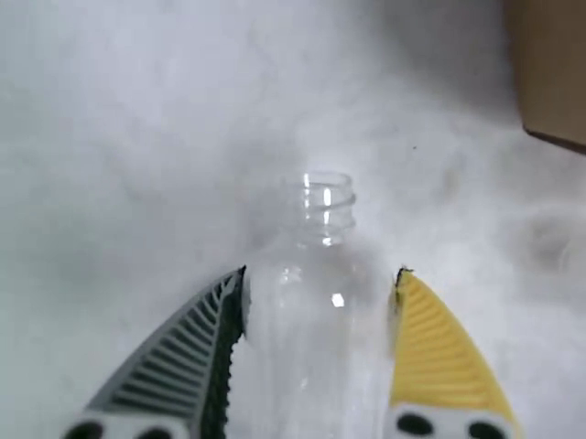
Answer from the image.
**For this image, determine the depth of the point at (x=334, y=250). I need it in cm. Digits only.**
12.7

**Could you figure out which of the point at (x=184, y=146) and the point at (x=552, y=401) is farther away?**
point at (x=552, y=401)

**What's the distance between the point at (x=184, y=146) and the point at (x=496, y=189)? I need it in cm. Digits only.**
9.4

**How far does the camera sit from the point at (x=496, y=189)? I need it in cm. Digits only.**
12.4

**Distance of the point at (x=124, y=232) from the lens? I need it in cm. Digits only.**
13.4

